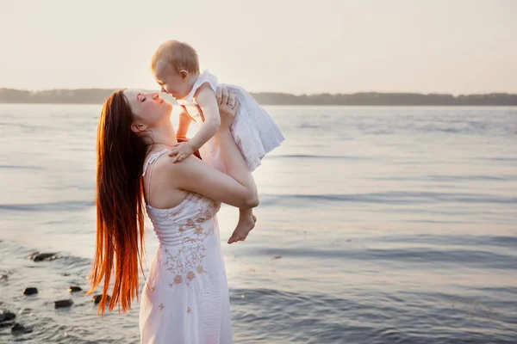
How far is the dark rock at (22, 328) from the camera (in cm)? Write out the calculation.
Edge pixels: (10, 328), (32, 329)
Real size ~ 22.7 cm
Apparent size = sqrt((32 - 10)**2 + (329 - 328)**2) = 22 px
Focal length ~ 610 px
Distance from the camera = focal length * real size / apparent size = 610 * 22.7 / 22 = 629.4 cm
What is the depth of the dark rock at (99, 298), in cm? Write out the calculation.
Edge pixels: (92, 300), (110, 296)
Real size ~ 22.5 cm
Apparent size = sqrt((110 - 92)**2 + (300 - 296)**2) = 18 px
Distance from the camera = focal length * real size / apparent size = 610 * 22.5 / 18 = 762.5 cm
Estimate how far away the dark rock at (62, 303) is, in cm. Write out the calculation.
Edge pixels: (54, 304), (73, 302)
Real size ~ 22.3 cm
Apparent size = sqrt((73 - 54)**2 + (304 - 302)**2) = 19 px
Distance from the camera = focal length * real size / apparent size = 610 * 22.3 / 19 = 715.9 cm
